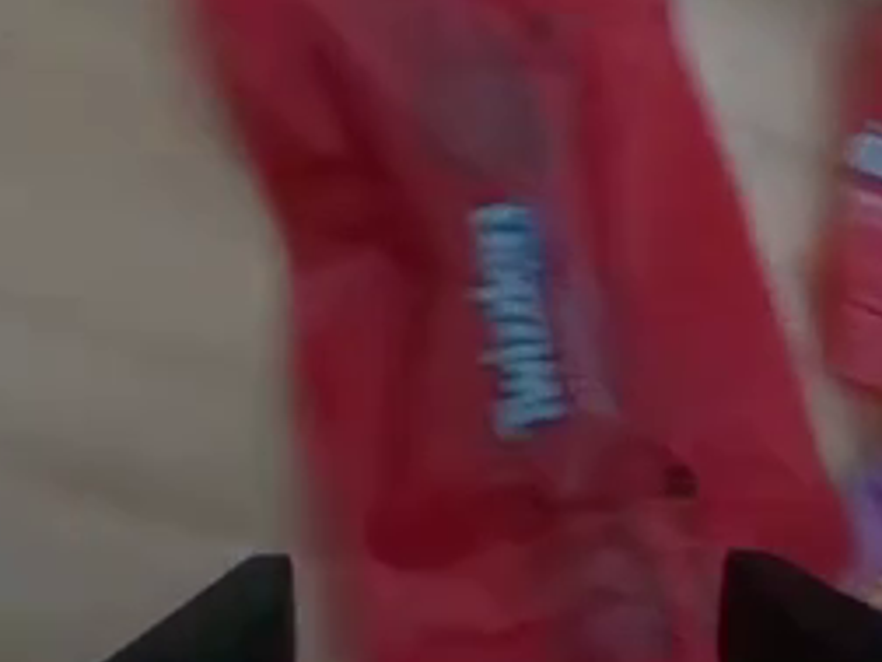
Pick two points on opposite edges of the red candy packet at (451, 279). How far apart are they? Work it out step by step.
Real size ~ 5.5 cm
Edge pixels: (291, 324), (736, 202)
Size in pixels = sqrt((736 - 291)**2 + (324 - 202)**2) = 461 px
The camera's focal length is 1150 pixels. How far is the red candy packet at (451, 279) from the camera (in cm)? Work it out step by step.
Distance = focal length * real size / size in pixels = 1150 * 5.5 / 461 = 13.7 cm
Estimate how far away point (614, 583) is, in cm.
12.5
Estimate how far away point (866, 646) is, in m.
0.081
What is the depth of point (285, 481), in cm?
12.5
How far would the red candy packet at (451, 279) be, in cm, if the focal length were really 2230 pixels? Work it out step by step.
Distance = focal length * real size / size in pixels = 2230 * 5.5 / 461 = 26.6 cm
